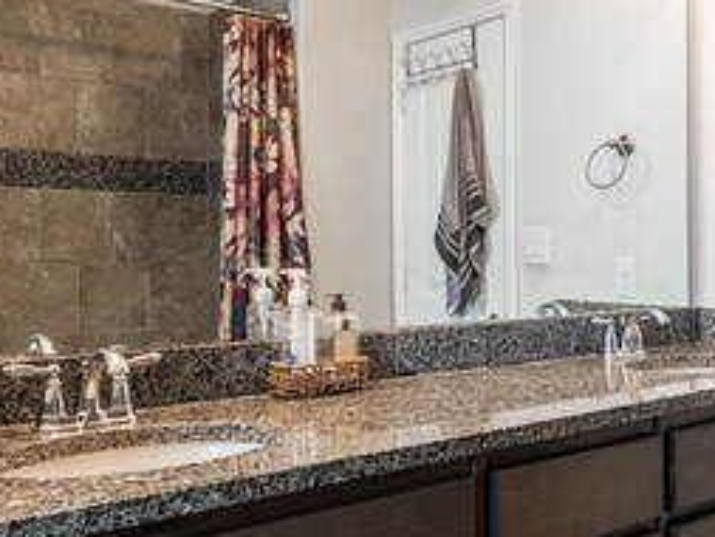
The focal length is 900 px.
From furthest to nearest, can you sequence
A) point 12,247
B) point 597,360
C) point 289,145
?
point 597,360 → point 289,145 → point 12,247

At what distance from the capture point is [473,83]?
85.6 inches

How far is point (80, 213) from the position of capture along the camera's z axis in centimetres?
164

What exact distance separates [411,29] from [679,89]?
91cm

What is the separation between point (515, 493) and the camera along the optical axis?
1.38 meters

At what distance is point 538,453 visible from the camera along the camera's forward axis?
1.42 metres

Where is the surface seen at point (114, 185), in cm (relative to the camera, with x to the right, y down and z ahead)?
(-42, -15, 166)

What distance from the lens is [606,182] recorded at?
7.91ft

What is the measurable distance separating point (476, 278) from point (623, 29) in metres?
0.88

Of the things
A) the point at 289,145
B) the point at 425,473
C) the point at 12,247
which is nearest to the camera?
the point at 425,473

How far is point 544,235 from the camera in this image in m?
2.30

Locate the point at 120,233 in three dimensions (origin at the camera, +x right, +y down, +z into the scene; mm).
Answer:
(-411, -63, 1666)

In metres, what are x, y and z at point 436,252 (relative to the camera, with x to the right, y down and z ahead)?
(0.19, -0.04, 2.07)

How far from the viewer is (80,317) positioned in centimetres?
162

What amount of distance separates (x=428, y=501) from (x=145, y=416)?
533mm

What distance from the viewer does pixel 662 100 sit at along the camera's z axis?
2.47 metres

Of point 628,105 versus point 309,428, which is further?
point 628,105

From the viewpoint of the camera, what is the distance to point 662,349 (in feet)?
7.78

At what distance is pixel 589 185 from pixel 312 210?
0.89 m

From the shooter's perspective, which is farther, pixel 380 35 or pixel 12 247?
pixel 380 35

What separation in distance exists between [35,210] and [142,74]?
310 millimetres

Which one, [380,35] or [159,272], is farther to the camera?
[380,35]

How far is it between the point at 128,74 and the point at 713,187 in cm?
162
